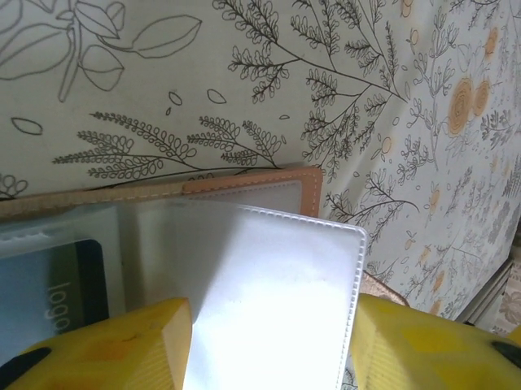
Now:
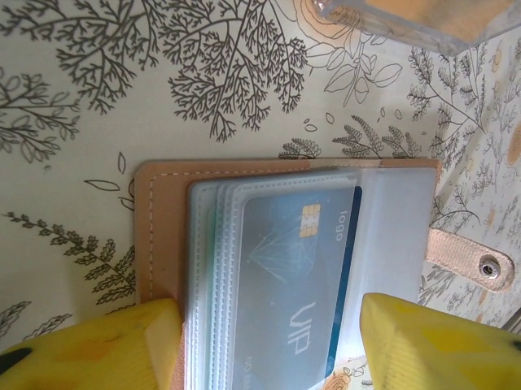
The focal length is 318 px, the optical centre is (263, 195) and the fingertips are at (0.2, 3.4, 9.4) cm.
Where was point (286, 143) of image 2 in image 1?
out of view
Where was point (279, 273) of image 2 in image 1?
out of view
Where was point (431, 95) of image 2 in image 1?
[286, 60]
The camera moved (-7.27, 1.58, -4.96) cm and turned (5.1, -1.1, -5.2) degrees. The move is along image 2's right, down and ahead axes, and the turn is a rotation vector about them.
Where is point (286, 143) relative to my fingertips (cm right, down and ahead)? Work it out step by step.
Match in image 1: out of view, so can't triangulate
Depth by eye ≈ 10.9 cm
Right of the camera = (x − centre x) × depth / focal length = (286 − 263) × 10.9 / 318 = 0.8 cm
Down from the camera = (y − centre y) × depth / focal length = (143 − 195) × 10.9 / 318 = -1.8 cm
From the fingertips = (right, down, depth) − fingertips = (0.8, -1.8, 10.9) − (0.2, 3.4, 9.4) = (0.6, -5.2, 1.5) cm
Is that point where the fingertips would close? no
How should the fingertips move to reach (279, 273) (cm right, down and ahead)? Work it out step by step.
Match in image 1: out of view, so can't triangulate
Depth by eye ≈ 10.3 cm
Right of the camera = (x − centre x) × depth / focal length = (279 − 263) × 10.3 / 318 = 0.5 cm
Down from the camera = (y − centre y) × depth / focal length = (273 − 195) × 10.3 / 318 = 2.5 cm
From the fingertips = (right, down, depth) − fingertips = (0.5, 2.5, 10.3) − (0.2, 3.4, 9.4) = (0.3, -0.9, 0.9) cm
Is that point where the fingertips would close? maybe
